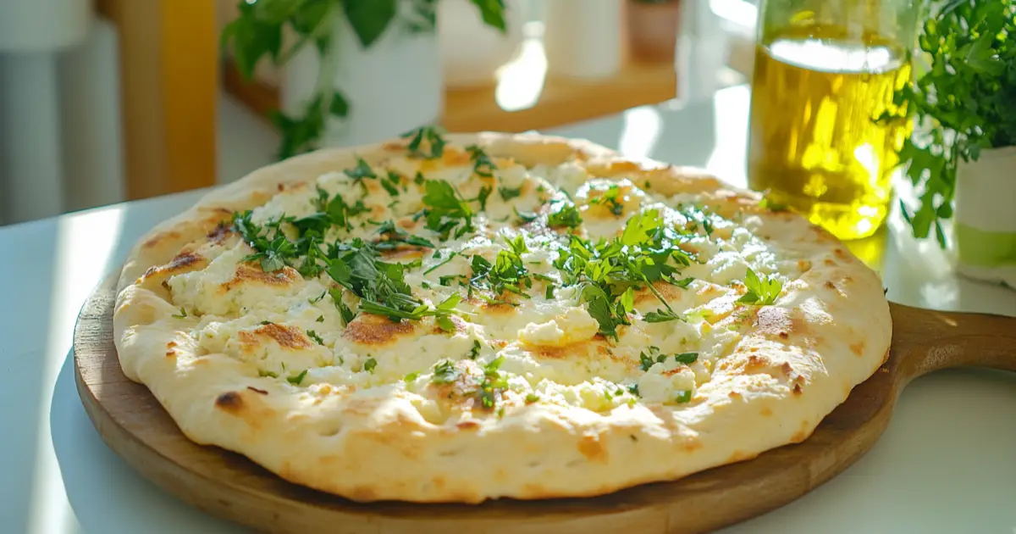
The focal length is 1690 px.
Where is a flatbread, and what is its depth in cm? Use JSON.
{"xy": [504, 331], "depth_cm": 67.4}
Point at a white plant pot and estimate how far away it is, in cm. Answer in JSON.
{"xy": [372, 85], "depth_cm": 111.9}
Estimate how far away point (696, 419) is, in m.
0.612
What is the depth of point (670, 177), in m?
0.808
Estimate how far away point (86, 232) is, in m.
0.822
